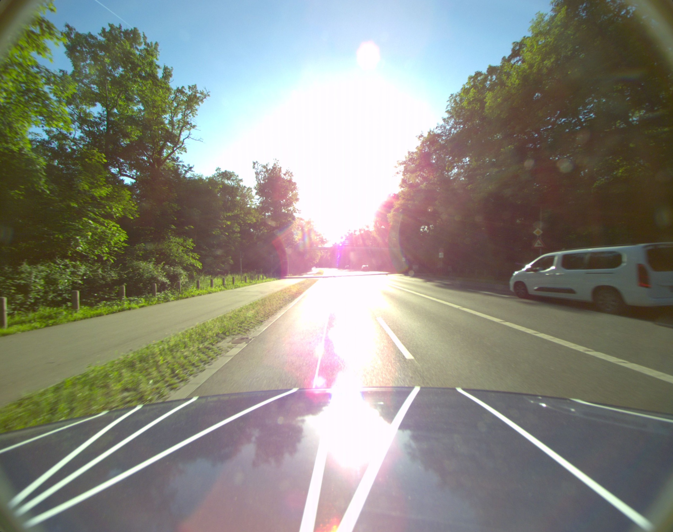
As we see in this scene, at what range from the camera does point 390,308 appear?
350 inches

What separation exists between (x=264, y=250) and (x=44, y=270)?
147ft

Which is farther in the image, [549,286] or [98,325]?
[549,286]

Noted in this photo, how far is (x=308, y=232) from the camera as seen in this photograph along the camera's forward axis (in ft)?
234

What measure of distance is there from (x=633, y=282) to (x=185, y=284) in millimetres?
18079

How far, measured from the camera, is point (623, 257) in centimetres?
597

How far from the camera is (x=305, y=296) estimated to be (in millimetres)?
13646

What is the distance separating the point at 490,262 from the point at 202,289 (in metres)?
28.5

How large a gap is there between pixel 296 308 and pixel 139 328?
16.3 feet

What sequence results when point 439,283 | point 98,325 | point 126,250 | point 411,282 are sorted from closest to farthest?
point 98,325
point 126,250
point 439,283
point 411,282

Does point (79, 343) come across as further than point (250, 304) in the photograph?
No

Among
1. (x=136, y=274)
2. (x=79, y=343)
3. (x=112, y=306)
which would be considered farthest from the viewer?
(x=136, y=274)

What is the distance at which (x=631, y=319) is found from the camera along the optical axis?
246 inches

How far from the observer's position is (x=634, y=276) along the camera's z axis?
5732mm

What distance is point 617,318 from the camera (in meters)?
6.36

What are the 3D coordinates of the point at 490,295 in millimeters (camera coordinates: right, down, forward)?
(7409, 1293, 11445)

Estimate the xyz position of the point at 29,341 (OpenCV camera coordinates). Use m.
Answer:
(-7.32, 1.73, 5.62)

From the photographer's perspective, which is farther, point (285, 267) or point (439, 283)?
point (285, 267)

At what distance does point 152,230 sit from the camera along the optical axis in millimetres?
16718

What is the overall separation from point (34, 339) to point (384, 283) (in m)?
19.2

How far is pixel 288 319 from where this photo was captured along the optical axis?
7.69m

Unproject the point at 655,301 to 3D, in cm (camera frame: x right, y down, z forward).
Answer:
(715, 74, 532)

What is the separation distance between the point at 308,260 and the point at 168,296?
60438 mm
